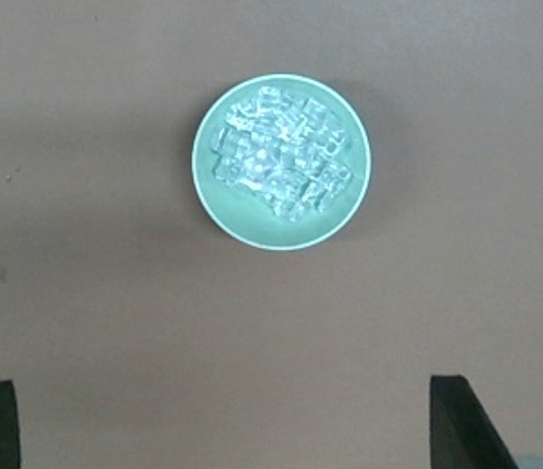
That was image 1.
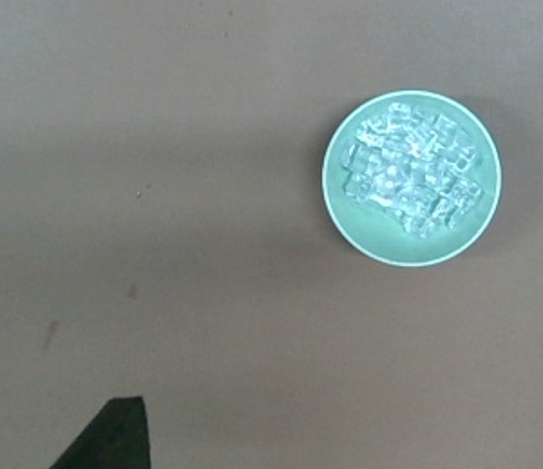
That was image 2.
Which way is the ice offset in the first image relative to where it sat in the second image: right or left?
Left
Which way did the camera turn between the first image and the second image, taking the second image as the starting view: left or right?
Right
